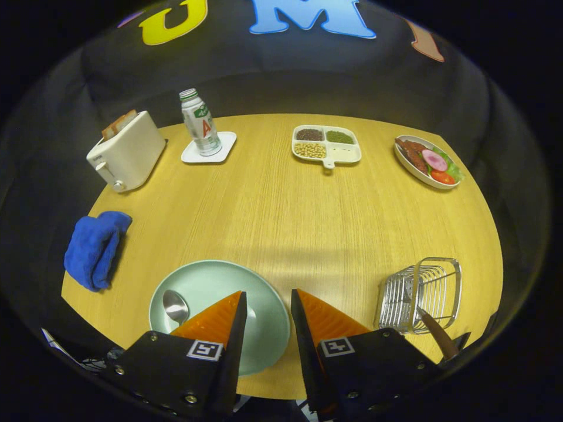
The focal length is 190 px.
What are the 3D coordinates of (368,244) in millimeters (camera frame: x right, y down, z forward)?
(139, 59, 282)

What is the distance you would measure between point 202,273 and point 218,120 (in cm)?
60.2

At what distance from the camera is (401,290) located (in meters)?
0.214

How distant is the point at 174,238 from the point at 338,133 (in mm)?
477

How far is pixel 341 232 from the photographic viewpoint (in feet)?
0.977

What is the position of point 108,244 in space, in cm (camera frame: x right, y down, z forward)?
(-32.9, 7.0, 25.0)

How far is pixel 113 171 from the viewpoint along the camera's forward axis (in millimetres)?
312

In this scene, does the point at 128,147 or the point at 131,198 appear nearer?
the point at 128,147

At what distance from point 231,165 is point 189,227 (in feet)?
0.636

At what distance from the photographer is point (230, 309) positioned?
112 millimetres

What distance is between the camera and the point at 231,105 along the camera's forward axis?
21.88 inches

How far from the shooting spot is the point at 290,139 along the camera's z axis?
0.475 metres

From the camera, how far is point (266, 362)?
162 millimetres

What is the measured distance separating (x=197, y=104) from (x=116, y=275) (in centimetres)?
44.3

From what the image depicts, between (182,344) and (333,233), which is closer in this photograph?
(182,344)

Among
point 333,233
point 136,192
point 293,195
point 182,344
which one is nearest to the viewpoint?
point 182,344

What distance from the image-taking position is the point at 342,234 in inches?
11.69
